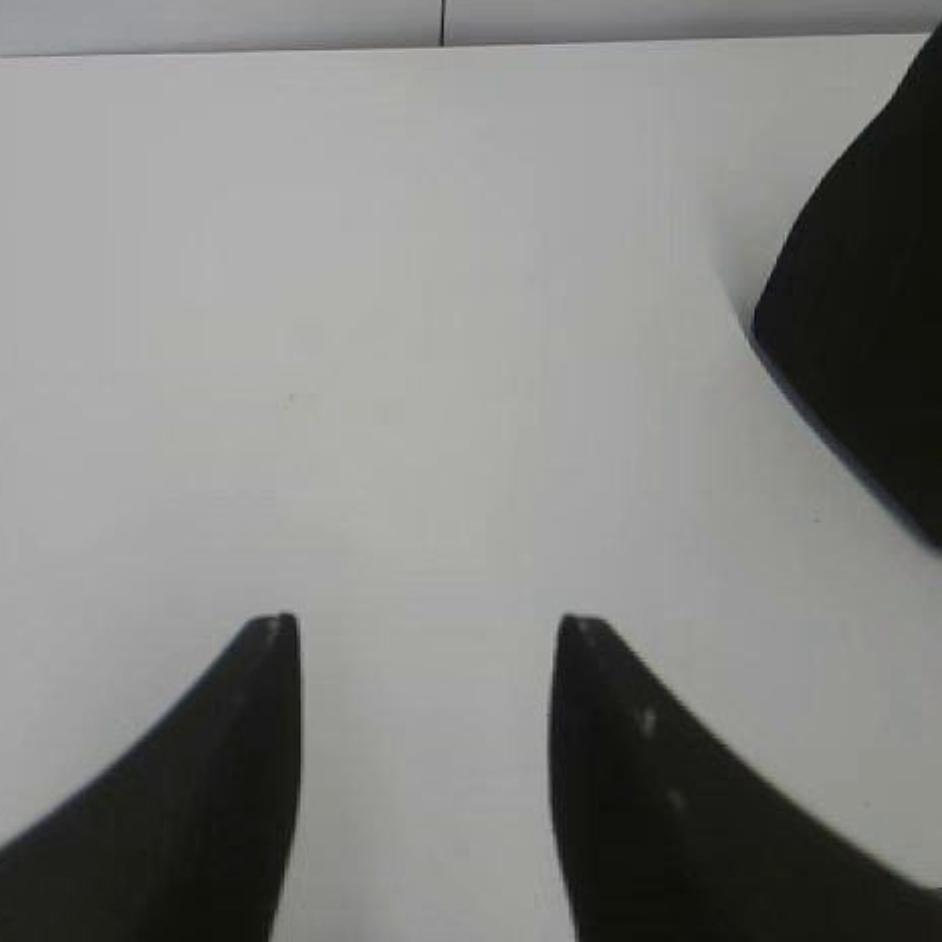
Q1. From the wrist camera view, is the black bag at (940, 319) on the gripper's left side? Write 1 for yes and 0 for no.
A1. 0

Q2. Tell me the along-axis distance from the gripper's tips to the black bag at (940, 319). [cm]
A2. 26.0 centimetres

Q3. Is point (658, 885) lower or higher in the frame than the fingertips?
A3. lower

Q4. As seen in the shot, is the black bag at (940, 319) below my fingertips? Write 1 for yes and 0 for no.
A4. 0

